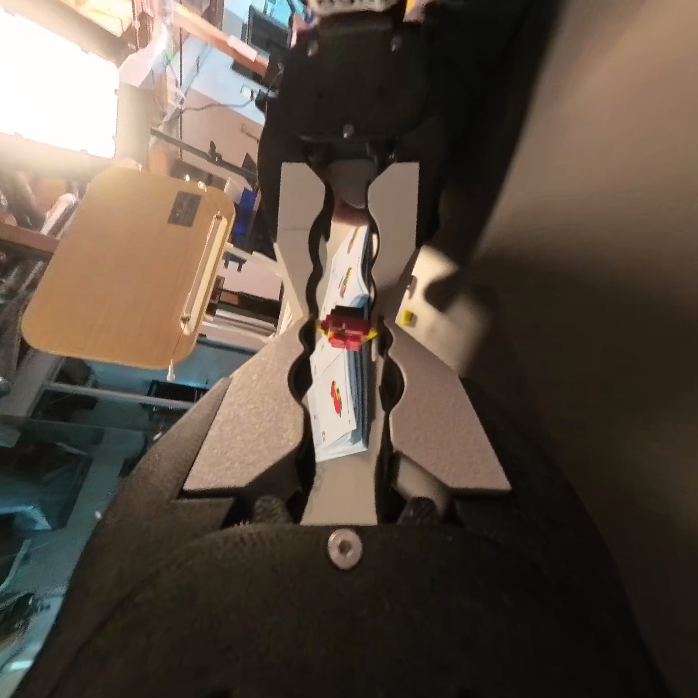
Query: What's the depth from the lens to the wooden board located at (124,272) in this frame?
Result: 466 millimeters
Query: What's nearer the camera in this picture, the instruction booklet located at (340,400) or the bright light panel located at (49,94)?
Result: The instruction booklet
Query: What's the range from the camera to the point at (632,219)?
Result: 96 millimeters
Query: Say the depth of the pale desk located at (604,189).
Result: 106 millimeters
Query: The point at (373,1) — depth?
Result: 126 millimeters
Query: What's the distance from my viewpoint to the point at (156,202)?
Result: 508 millimeters
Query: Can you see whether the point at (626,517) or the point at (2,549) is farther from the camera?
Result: The point at (2,549)
